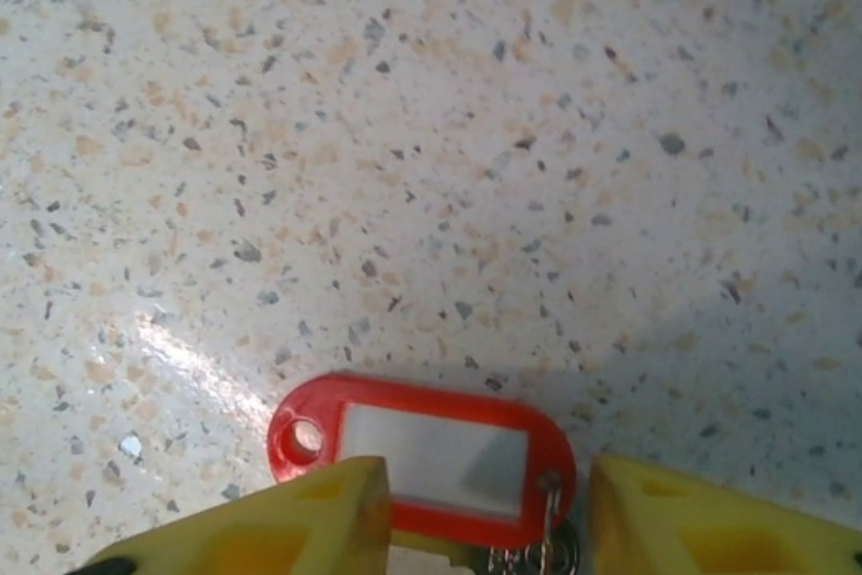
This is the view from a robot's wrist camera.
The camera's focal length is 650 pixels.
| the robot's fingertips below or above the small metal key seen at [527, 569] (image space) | Above |
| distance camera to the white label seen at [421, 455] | 103 mm |
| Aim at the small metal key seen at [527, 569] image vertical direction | Down |
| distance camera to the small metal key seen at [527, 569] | 100 mm |
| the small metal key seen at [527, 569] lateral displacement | 6 mm to the right |
